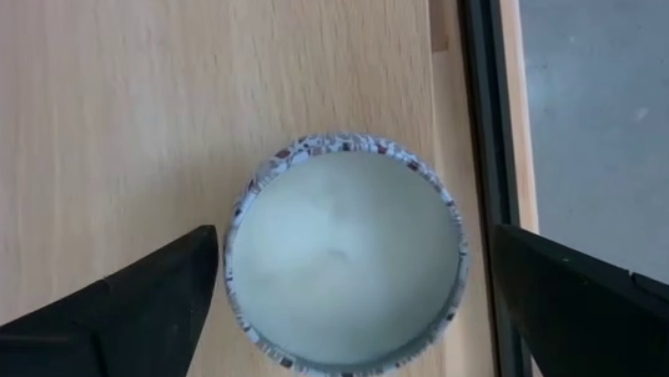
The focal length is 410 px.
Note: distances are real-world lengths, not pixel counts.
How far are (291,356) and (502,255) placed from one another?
0.059 meters

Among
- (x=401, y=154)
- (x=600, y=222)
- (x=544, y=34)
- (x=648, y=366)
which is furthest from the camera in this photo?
(x=600, y=222)

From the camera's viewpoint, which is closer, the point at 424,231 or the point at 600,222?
the point at 424,231

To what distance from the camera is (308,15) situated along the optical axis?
12.8cm

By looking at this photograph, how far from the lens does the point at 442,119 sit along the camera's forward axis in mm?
279

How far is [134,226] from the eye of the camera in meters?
0.129

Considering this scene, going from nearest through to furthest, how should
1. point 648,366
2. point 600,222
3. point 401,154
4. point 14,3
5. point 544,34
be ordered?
point 648,366
point 401,154
point 14,3
point 544,34
point 600,222

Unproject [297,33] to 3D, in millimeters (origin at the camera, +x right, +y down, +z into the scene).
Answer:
(-12, -49, 128)

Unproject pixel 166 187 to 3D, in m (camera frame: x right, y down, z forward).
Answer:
(-0.053, 0.000, 0.128)

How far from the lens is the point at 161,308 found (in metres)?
0.076

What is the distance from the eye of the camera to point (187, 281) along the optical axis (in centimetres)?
8.6

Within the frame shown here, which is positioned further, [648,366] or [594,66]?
[594,66]

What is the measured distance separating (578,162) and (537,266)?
1228 millimetres

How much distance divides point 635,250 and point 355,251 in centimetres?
142.7

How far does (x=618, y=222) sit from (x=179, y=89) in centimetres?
138.2

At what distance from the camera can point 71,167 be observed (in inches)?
4.89

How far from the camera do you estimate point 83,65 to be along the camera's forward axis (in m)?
0.121

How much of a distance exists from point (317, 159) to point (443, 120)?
20.1cm

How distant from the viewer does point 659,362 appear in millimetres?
61

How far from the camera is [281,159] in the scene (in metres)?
0.096

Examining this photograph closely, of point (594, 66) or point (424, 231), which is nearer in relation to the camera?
point (424, 231)

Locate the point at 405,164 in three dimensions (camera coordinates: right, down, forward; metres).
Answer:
(0.017, -0.006, 0.098)

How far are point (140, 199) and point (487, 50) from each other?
234mm
